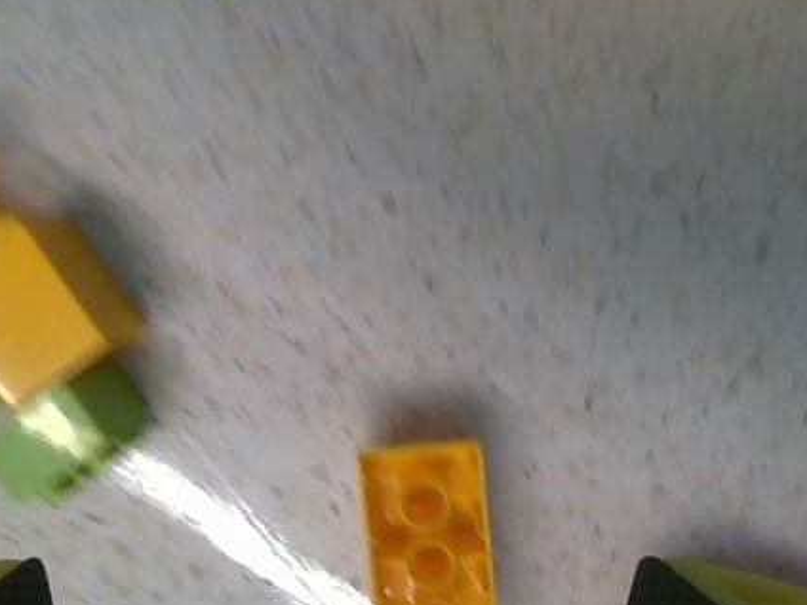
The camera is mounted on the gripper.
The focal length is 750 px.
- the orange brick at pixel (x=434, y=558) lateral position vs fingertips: Right: 25 millimetres.
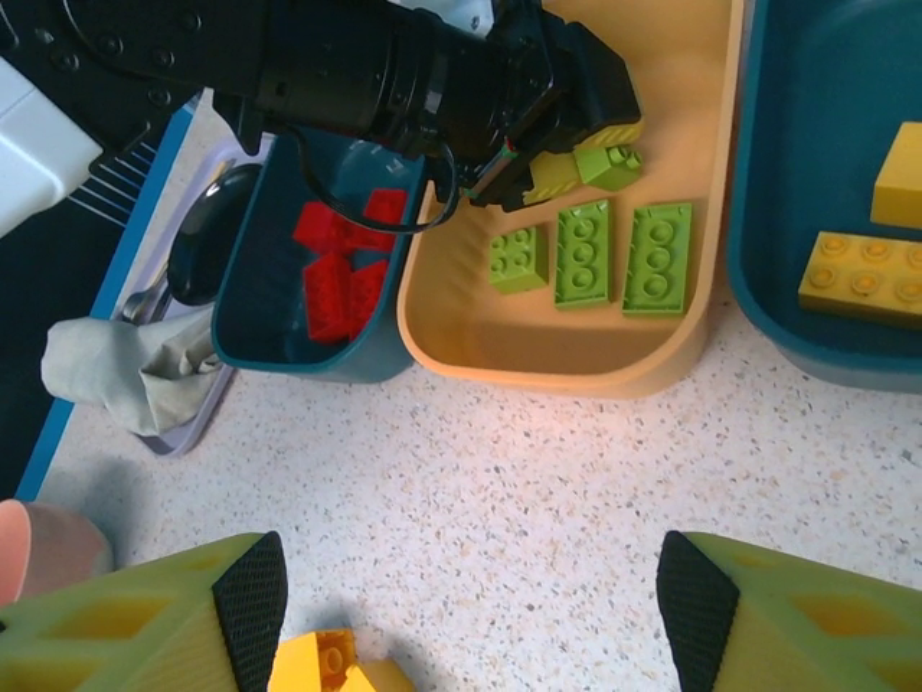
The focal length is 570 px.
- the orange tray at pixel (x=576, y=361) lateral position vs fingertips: Right: 61 millimetres.
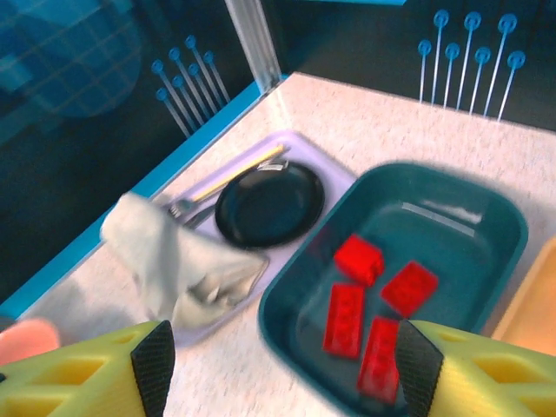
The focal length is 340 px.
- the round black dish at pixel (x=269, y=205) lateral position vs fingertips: Left: 16 millimetres.
